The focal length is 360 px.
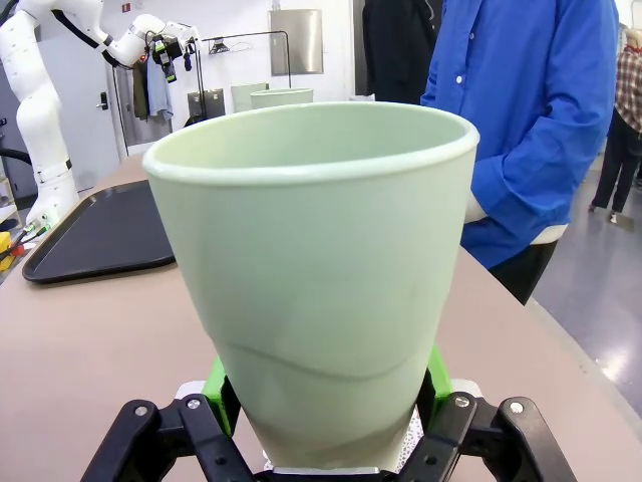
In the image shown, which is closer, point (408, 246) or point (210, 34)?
point (408, 246)

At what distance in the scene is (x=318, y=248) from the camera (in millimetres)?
59

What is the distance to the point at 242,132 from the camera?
11.1 cm

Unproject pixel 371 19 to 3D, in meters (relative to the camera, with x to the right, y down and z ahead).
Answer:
(0.293, -1.477, 2.013)

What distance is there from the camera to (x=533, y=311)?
1.675 m

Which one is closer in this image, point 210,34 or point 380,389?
point 380,389

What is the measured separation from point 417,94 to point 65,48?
154.43 inches

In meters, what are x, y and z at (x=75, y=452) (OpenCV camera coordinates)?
(-0.162, 0.131, 0.169)

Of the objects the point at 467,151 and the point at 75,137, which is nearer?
the point at 467,151

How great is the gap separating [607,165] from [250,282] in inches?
134.16

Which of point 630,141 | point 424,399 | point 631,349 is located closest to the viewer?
point 424,399

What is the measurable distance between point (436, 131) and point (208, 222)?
67 mm

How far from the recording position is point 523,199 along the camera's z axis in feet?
1.552

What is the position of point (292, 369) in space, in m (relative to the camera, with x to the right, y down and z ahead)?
(-0.007, 0.026, 0.078)

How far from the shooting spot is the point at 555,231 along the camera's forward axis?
1.744ft

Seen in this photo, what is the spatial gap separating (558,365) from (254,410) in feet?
0.764

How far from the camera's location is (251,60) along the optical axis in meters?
3.608

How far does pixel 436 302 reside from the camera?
0.080m

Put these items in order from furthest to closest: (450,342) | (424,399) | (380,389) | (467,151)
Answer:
(450,342) → (424,399) → (380,389) → (467,151)

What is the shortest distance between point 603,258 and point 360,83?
323.8 cm

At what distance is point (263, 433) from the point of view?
108 millimetres

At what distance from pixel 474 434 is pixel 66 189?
1027 mm

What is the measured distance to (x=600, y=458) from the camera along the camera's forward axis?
148 mm
